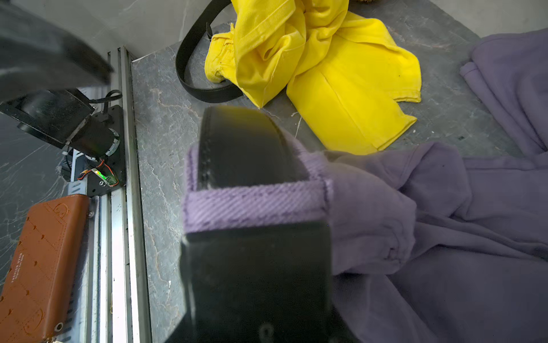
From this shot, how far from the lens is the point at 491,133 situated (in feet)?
0.963

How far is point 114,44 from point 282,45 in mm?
510

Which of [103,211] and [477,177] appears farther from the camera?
[103,211]

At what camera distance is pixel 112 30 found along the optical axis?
1.649 ft

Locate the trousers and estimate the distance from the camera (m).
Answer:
(444,238), 0.227 m

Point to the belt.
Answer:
(243, 148)

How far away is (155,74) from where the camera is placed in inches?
18.38

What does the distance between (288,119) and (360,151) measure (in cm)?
13.4

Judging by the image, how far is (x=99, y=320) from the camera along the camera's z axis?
27.6cm

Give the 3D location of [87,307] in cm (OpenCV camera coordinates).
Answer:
(-26.2, 18.8, 28.4)

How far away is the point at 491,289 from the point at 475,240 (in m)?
0.046

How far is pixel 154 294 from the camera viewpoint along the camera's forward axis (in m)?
0.280

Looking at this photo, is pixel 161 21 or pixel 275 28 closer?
pixel 275 28

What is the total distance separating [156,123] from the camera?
406 mm

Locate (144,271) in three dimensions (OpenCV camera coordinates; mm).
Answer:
(-185, 143, 297)

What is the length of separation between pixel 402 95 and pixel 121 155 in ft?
1.745

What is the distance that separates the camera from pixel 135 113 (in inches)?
16.82

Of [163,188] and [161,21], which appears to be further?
[161,21]

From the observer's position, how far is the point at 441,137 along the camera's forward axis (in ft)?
0.991
